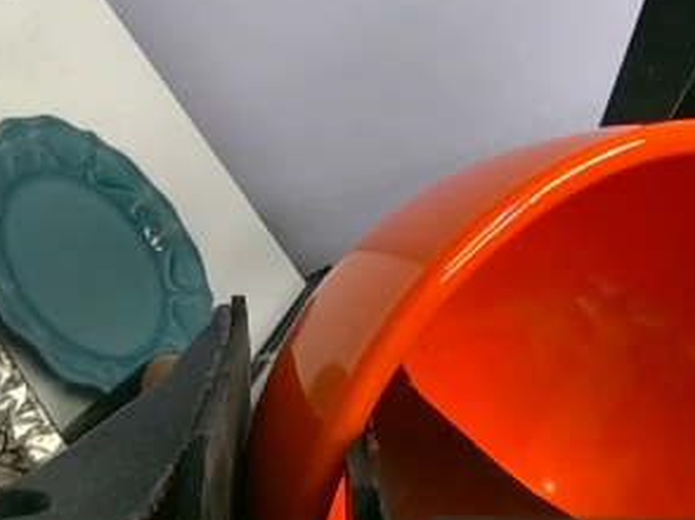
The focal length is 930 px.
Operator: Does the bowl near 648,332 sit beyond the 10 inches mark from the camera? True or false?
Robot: false
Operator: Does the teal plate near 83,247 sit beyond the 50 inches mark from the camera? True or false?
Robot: false
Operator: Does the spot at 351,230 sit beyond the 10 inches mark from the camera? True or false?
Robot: true
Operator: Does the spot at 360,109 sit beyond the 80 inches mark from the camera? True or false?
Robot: false
